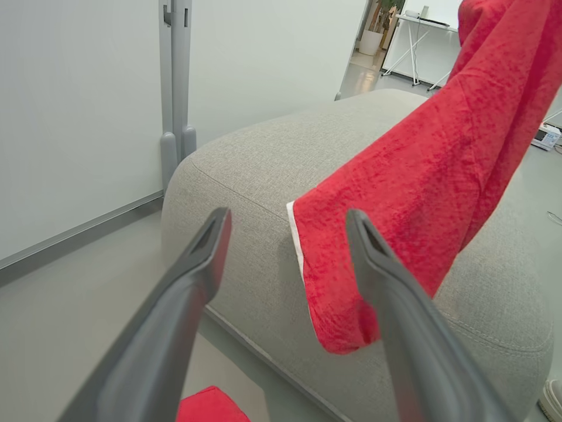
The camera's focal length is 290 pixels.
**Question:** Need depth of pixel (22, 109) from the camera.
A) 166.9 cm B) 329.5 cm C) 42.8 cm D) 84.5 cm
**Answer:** C

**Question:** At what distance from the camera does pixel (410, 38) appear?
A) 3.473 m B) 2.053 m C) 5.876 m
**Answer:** A

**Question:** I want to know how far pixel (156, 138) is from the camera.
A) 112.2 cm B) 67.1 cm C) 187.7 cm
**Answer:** B

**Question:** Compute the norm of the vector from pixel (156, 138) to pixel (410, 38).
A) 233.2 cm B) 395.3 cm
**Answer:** B

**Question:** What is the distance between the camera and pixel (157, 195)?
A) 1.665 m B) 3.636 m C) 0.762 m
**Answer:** C

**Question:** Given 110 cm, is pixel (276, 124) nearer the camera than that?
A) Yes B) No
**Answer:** A

